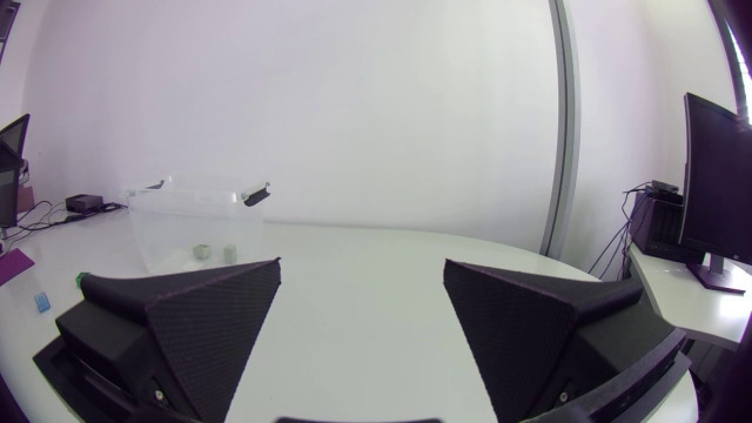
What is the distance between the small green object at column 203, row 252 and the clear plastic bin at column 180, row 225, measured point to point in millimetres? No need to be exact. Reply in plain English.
The vector from the small green object at column 203, row 252 to the clear plastic bin at column 180, row 225 has a length of 66 mm.
